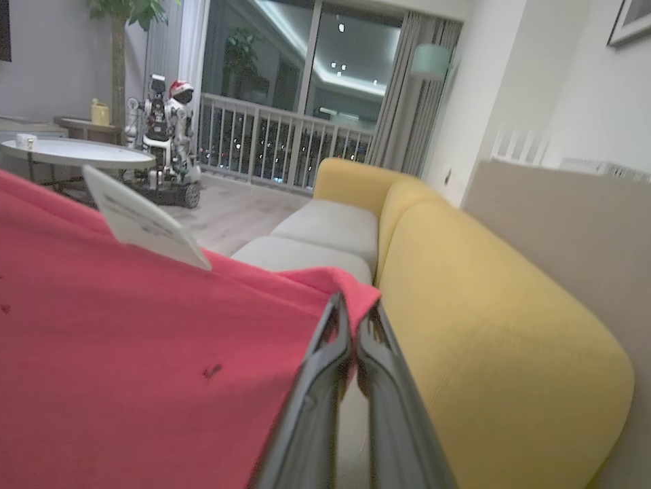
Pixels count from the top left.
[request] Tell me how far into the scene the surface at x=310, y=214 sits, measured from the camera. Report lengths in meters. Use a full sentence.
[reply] The depth of the surface at x=310, y=214 is 2.21 metres.
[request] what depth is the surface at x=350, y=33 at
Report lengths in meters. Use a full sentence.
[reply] The camera is separated from the surface at x=350, y=33 by 3.77 metres.
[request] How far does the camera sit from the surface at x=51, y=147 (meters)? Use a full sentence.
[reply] The range from the camera to the surface at x=51, y=147 is 2.07 metres.
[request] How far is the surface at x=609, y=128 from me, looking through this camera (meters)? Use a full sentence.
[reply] The surface at x=609, y=128 lies at roughly 1.10 metres from the camera.
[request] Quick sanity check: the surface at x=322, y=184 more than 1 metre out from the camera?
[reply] Yes
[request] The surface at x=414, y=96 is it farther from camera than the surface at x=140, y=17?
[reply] Yes
